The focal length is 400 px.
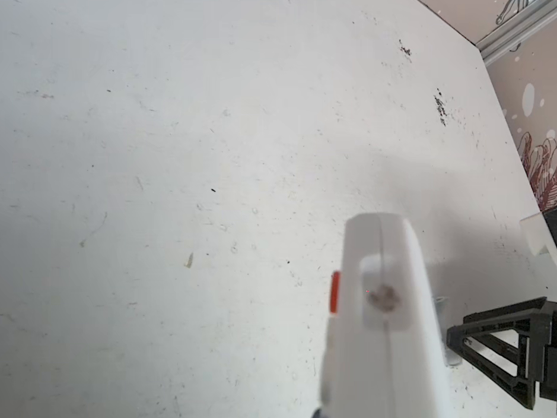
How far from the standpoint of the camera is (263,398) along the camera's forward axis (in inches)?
9.37

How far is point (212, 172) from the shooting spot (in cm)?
27.4

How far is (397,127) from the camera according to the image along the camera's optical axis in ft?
1.455

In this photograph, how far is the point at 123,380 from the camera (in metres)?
0.206

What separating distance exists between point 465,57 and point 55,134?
0.699 metres

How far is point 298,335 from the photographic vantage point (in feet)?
0.874

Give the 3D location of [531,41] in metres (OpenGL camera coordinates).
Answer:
(0.531, 0.333, -0.742)

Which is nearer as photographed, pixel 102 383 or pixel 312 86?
pixel 102 383

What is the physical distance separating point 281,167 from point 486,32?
0.728 m

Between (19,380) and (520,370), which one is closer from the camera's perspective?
(19,380)

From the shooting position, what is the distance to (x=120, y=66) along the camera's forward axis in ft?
0.870

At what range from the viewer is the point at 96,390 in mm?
199

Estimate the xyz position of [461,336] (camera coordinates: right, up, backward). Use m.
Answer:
(0.154, -0.101, -0.313)

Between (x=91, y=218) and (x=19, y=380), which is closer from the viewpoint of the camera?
(x=19, y=380)

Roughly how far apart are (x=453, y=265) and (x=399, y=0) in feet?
1.318

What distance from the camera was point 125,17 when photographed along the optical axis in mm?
280

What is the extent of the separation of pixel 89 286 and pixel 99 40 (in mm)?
137

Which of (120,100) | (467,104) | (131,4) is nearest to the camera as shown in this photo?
(120,100)

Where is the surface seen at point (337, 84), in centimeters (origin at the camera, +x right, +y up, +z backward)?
(6.2, 11.8, -40.0)

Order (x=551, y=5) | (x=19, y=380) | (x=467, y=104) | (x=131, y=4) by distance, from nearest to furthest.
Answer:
(x=19, y=380), (x=131, y=4), (x=467, y=104), (x=551, y=5)

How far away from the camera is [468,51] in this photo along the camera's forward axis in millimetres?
724

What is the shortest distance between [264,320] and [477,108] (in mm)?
569

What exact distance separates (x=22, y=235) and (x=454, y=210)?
1.331ft
